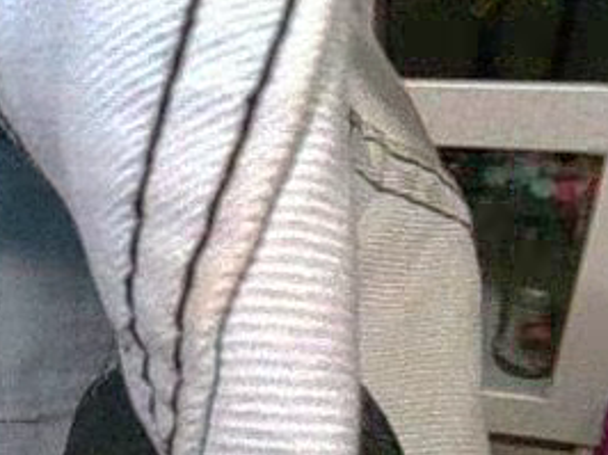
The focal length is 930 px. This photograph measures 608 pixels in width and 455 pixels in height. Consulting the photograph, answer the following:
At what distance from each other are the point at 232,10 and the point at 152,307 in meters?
0.020

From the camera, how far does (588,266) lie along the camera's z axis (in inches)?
35.44

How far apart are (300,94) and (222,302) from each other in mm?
14

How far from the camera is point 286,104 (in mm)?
60

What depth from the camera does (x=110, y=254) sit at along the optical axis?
0.063m

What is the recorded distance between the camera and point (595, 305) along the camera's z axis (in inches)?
36.51

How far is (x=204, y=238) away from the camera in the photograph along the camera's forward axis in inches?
2.32

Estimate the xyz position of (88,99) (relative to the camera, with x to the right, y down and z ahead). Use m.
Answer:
(-0.015, -0.009, 0.063)

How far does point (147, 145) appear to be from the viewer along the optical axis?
2.39 inches

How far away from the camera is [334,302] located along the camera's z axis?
5.9 cm

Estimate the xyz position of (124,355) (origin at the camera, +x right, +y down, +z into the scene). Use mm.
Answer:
(-13, 9, 64)

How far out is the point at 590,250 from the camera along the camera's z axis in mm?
891

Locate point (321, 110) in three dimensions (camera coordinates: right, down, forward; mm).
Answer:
(1, -7, 61)

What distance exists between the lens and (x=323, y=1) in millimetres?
62
